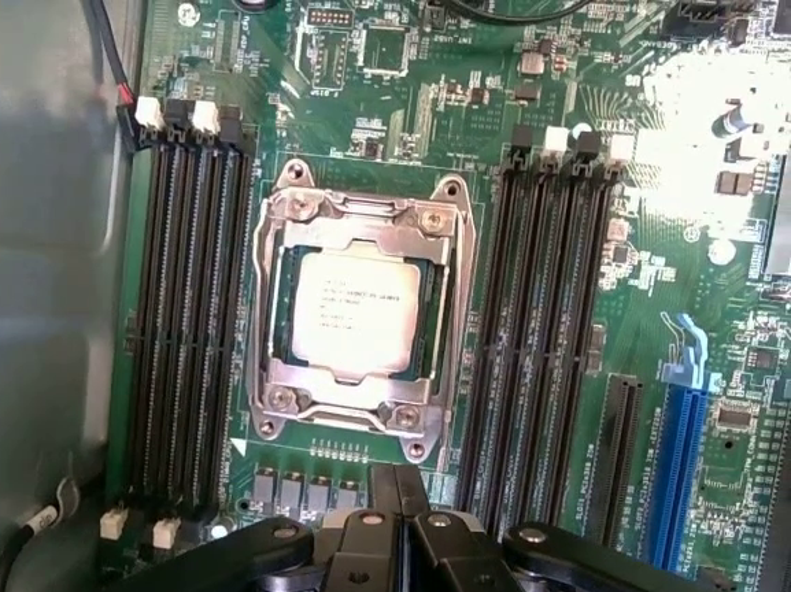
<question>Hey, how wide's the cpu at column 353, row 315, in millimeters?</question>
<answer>I'd say 44 mm.</answer>
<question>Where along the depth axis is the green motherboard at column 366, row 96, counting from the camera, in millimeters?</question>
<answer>193 mm or so.</answer>
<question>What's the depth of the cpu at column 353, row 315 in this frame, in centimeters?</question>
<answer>Depth: 19.1 cm.</answer>
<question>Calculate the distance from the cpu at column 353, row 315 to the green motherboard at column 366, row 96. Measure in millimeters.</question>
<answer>Somewhere around 79 mm.</answer>
